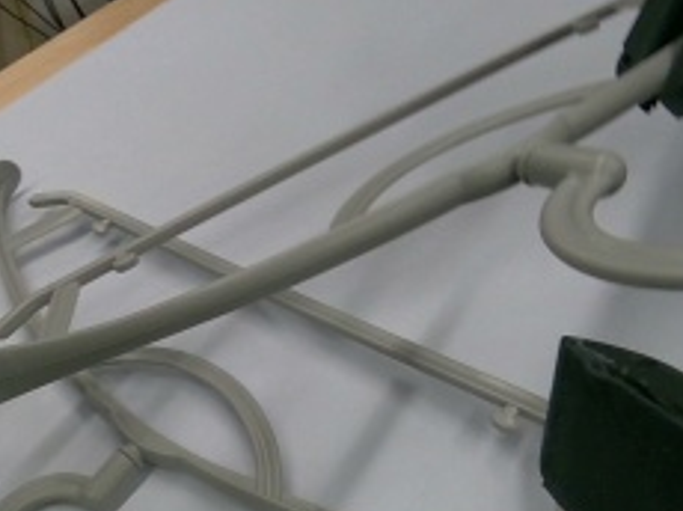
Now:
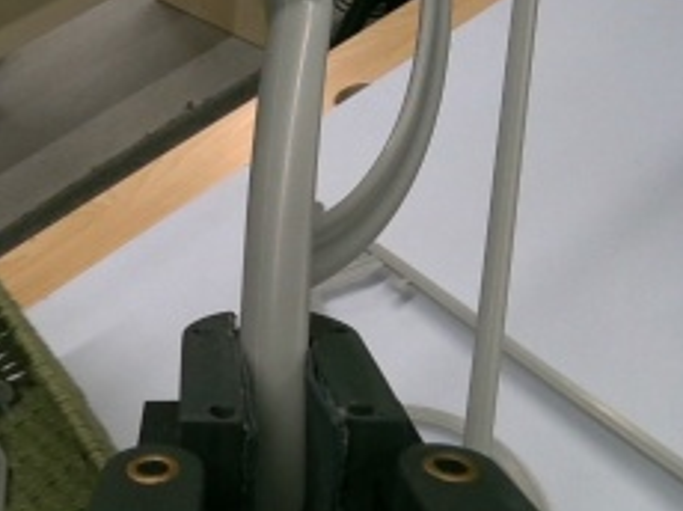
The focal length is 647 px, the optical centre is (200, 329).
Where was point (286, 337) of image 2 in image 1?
moved
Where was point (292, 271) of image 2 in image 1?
moved
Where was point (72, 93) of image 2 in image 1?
out of view
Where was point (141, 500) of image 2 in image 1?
on the gripper
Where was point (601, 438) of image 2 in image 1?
[324, 341]
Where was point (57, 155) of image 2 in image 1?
out of view
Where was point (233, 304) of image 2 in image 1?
out of view
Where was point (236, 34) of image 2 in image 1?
hidden
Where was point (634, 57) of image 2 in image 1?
[324, 6]
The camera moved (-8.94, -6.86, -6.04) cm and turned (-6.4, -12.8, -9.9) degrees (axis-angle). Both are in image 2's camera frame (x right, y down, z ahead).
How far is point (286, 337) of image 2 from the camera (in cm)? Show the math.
Same point in image 1: it moved, so can't triangulate
Depth ≈ 9.3 cm
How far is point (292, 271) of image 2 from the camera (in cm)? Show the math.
Same point in image 1: it moved, so can't triangulate
Depth ≈ 9.3 cm
